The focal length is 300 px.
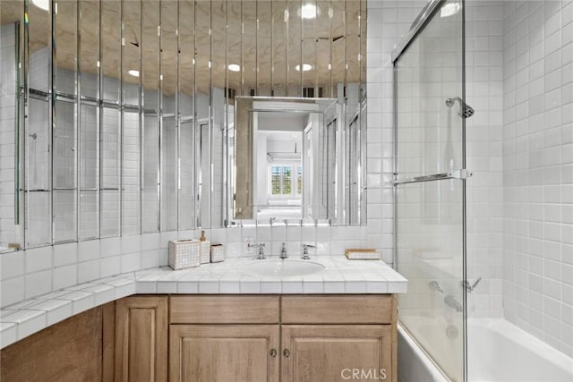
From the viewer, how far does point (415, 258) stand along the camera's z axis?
1.63 m

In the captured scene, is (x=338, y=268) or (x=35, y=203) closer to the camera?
(x=35, y=203)

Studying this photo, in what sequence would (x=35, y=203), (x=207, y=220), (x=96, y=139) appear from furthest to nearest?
(x=207, y=220) > (x=96, y=139) > (x=35, y=203)

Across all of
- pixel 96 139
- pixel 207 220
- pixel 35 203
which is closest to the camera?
pixel 35 203

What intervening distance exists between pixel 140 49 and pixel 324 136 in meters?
1.14

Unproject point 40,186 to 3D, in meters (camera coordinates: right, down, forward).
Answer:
(-0.98, -0.02, 1.21)

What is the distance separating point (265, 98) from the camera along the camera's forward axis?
189 centimetres

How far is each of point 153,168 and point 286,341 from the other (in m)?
1.10

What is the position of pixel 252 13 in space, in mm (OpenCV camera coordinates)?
(-211, -1086, 1851)

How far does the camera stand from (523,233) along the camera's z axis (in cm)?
170

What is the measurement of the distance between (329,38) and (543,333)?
2031mm

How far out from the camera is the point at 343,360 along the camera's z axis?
4.45ft

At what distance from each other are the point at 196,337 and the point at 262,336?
0.30 metres

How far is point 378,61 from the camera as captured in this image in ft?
6.36

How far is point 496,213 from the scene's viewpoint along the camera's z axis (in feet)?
6.09

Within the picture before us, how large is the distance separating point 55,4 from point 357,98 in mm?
1591

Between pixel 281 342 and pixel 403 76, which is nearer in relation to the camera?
pixel 281 342

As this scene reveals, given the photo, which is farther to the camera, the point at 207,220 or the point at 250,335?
the point at 207,220

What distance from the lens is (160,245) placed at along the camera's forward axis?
1.64m

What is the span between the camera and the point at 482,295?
1871 millimetres

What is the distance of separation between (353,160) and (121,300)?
1.47 metres

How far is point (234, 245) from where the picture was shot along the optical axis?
1.86 meters

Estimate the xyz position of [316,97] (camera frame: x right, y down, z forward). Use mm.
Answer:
(190, -589, 1913)
